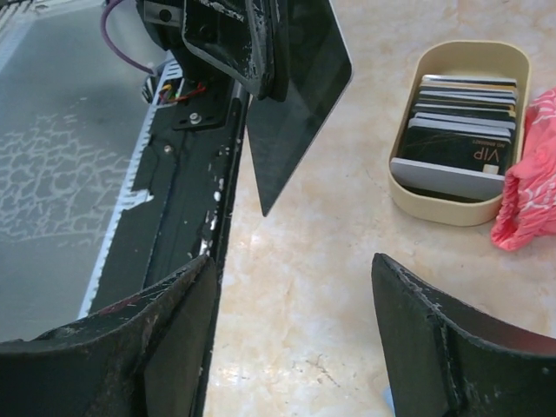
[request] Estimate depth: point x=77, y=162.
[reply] About 0.499 metres.
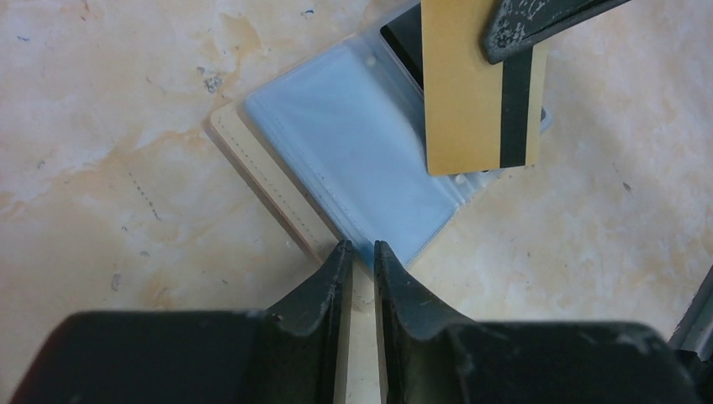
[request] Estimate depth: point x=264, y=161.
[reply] About 0.149 metres.
